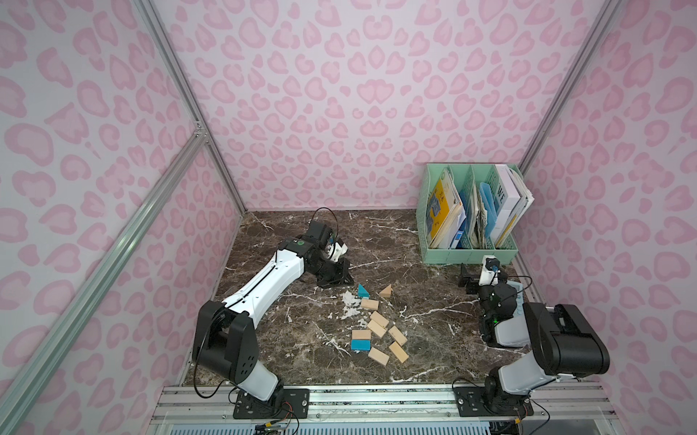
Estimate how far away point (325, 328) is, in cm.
88.9
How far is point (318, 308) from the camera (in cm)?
93.5
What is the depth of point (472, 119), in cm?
96.1
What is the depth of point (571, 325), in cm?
51.8
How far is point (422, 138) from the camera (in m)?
1.019
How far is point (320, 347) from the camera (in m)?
0.851
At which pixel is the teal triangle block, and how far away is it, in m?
(363, 292), 0.949 m
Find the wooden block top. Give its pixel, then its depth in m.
(366, 303), 0.934 m
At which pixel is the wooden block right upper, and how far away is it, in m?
(395, 332), 0.869 m
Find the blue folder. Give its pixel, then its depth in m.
(487, 200), 0.911 m
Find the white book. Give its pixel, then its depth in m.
(520, 199), 0.898 m
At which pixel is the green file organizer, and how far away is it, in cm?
(471, 214), 93.3 cm
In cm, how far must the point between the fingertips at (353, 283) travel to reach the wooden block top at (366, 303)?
15.2
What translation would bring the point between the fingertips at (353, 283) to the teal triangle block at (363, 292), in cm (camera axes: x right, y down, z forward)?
3.2, 5.7, 12.8
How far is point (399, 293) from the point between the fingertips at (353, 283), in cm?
23.1
